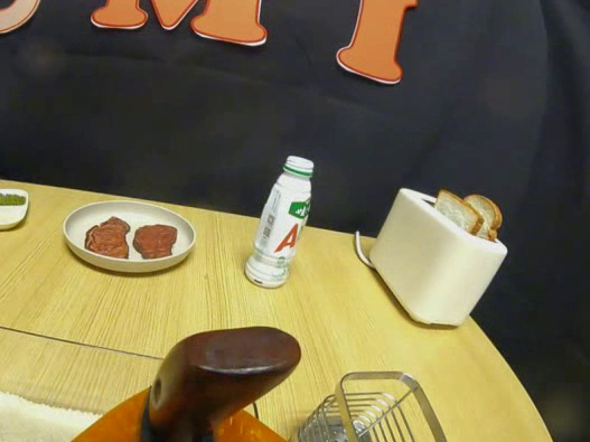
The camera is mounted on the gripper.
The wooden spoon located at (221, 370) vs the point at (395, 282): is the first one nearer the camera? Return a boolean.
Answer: True
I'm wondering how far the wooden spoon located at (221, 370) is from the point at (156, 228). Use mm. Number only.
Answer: 520
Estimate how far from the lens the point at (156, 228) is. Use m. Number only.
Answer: 0.549
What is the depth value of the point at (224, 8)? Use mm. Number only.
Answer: 590
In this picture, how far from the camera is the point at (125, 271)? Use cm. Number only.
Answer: 42.3
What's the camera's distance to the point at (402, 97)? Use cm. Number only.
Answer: 74.0
